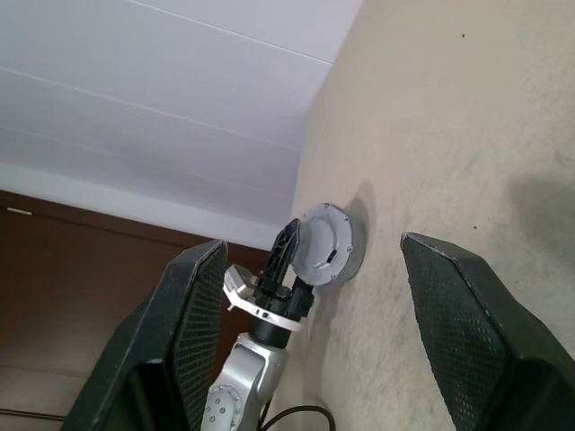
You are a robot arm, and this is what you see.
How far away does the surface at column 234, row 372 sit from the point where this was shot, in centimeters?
36.9 centimeters
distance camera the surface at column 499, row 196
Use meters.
0.188 meters
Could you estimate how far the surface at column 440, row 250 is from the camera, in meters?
0.081 meters
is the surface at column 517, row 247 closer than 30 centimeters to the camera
Yes
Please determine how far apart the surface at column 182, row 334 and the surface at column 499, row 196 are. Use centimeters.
18.5 centimeters
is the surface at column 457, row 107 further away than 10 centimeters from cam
Yes
